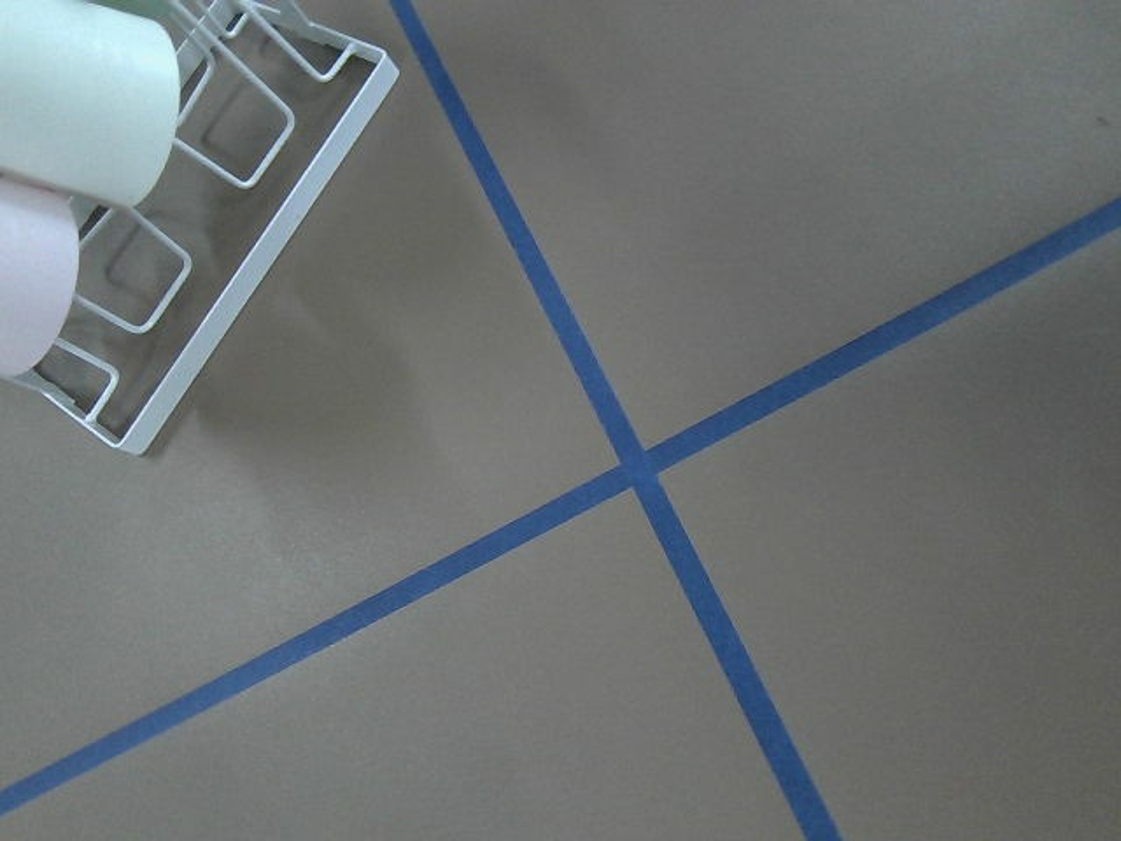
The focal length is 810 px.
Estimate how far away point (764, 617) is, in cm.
27.7
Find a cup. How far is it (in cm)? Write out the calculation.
Location: (37, 219)
Opposite edges: (39, 188), (39, 360)
Size in the image = 360 − 188 = 172 px
True size ≈ 6.4 cm
Distance = focal length × true size / size in the image = 810 × 6.4 / 172 = 30.1 cm
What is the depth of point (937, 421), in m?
0.278
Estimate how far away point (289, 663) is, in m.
0.326
